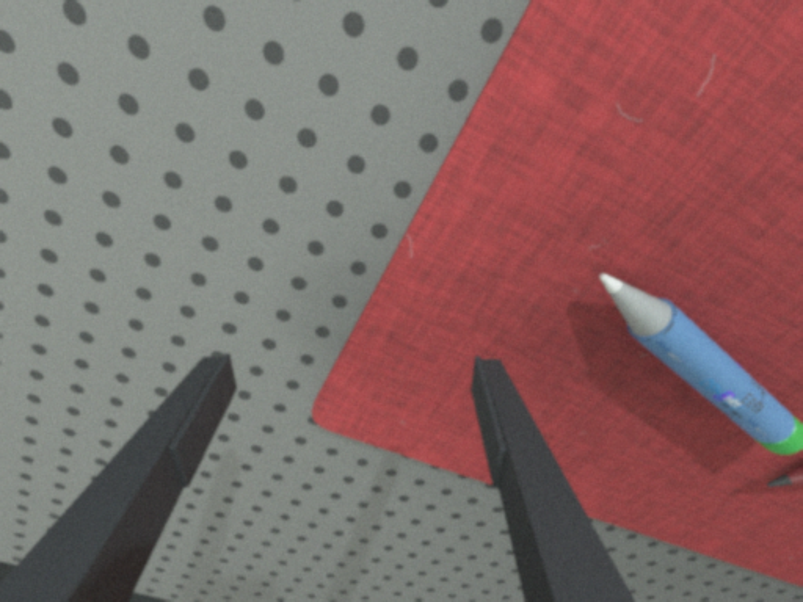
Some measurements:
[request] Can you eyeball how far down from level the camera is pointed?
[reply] About 57 deg.
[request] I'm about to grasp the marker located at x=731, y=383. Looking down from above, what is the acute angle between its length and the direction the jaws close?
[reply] About 38 deg.
